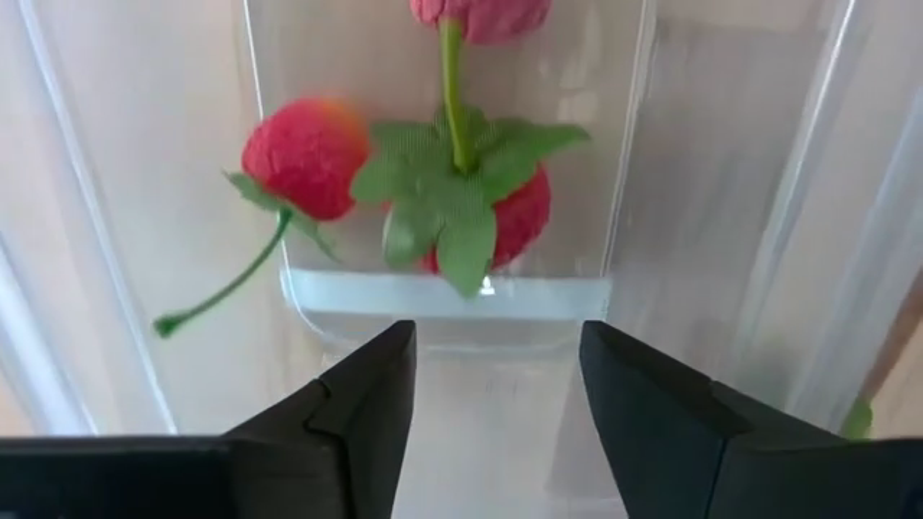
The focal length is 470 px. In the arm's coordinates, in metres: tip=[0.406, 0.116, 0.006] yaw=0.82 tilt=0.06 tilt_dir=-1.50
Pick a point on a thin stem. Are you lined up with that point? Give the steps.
Thin stem: at (170, 322)
Going straight down, the gripper lands at: (506, 320)
Offset right in the picture ≈ -0.087 m
Offset up in the picture ≈ 0.001 m
Picture right, in the arm's axes = (cos(yaw), sin(yaw)) = (cos(0.82), sin(0.82)) = (0.682, 0.731)
Picture up, in the arm's axes = (-sin(yaw), cos(yaw)) = (-0.731, 0.682)
Move = offset right × picture right + offset up × picture up = -0.087 × (0.682, 0.731) + 0.001 × (-0.731, 0.682) = (-0.060, -0.063) m
Target = tip + move = (0.406, 0.116) + (-0.060, -0.063) = (0.346, 0.053) m
Distance to move = √((-0.060)² + (-0.063)²) = 0.087 m
Lined up (within 0.02 m)? 0.087 ≥ 0.02, so no
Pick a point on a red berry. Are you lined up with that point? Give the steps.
Red berry: at (306, 150)
Going straight down, the gripper lands at: (506, 320)
Offset right in the picture ≈ -0.040 m
Offset up in the picture ≈ 0.046 m
Picture right, in the arm's axes = (cos(yaw), sin(yaw)) = (cos(0.82), sin(0.82)) = (0.682, 0.731)
Picture up, in the arm's axes = (-sin(yaw), cos(yaw)) = (-0.731, 0.682)
Move = offset right × picture right + offset up × picture up = -0.040 × (0.682, 0.731) + 0.046 × (-0.731, 0.682) = (-0.061, 0.002) m
Target = tip + move = (0.406, 0.116) + (-0.061, 0.002) = (0.345, 0.118) m
Distance to move = √((-0.061)² + 0.002²) = 0.061 m
Lined up (within 0.02 m)? 0.061 ≥ 0.02, so no
